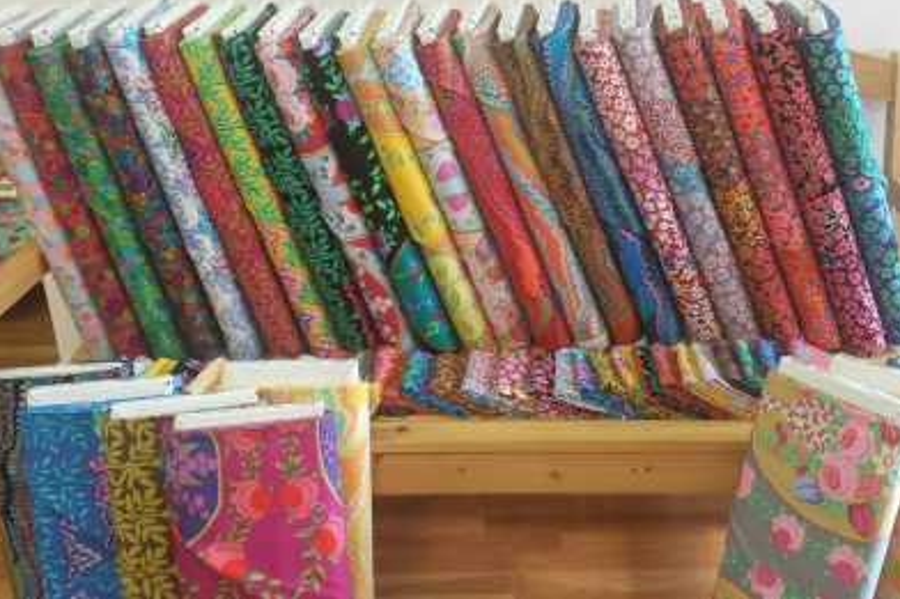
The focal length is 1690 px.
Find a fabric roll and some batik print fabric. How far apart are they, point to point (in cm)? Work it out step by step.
Fabric roll: at (770, 175), depth: about 263.0 cm
Batik print fabric: at (818, 184), depth: about 263.0 cm
Offset across the image: about 7.6 cm
Depth offset = 263.0 - 263.0 = 0.0 cm
Straight-line distance = sqrt(offset across the image^2 + depth offset^2) = sqrt(7.6^2 + 0.0^2) = 7.6 cm
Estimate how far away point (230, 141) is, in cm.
265.2
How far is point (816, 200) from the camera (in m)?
2.64
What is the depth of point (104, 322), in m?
2.82
